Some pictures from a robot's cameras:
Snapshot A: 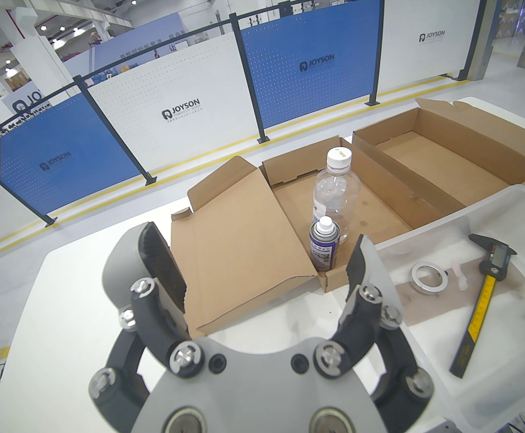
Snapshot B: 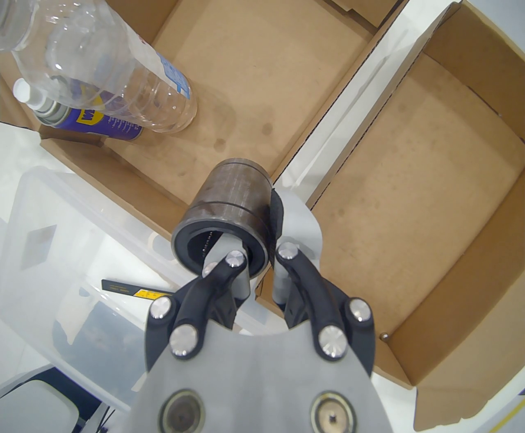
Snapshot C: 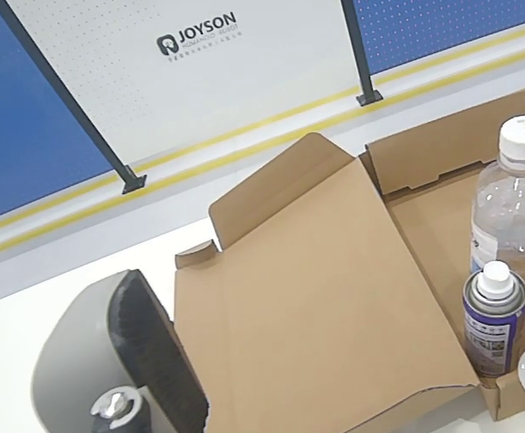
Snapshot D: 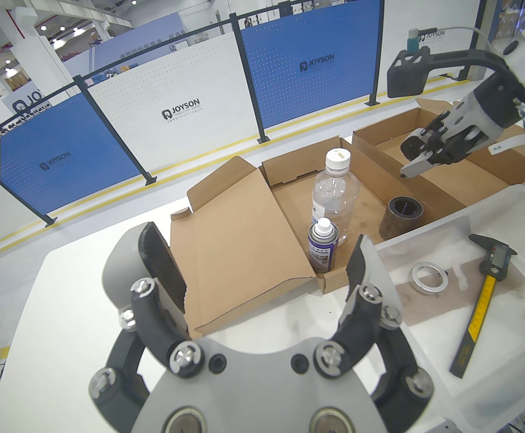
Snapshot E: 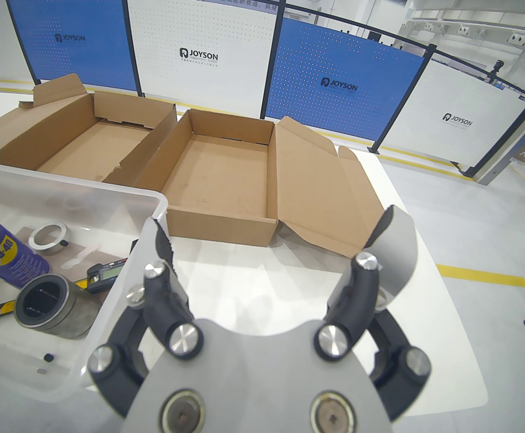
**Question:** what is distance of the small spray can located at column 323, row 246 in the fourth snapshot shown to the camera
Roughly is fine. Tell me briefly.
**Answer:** Roughly 1 foot from the viewpoint.

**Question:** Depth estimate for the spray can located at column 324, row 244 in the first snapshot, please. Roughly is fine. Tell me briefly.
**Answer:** Roughly 1 foot from the viewpoint.

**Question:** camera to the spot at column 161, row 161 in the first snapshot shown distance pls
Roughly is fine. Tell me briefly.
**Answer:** 8 feet or so.

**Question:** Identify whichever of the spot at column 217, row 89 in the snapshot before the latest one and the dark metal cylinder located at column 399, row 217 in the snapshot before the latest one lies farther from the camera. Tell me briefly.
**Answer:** The spot at column 217, row 89 in the snapshot before the latest one is further.

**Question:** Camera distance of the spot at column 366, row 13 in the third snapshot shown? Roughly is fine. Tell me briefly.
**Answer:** 7 feet.

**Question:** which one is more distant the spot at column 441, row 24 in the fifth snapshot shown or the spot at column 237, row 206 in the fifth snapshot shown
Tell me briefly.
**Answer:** Farther: the spot at column 441, row 24 in the fifth snapshot shown

